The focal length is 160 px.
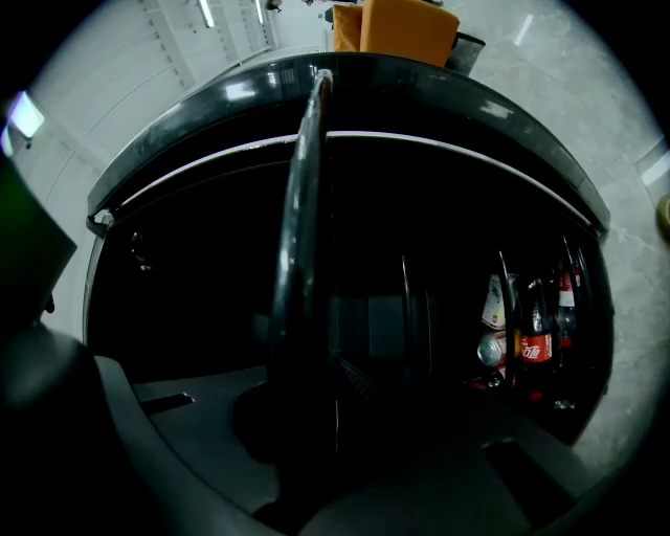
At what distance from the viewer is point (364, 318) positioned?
0.340 meters

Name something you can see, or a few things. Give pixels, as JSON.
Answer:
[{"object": "can", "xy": [491, 349]}, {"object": "shelf", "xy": [298, 231]}]

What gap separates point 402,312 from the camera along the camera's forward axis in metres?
0.336

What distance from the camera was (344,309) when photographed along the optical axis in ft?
1.149
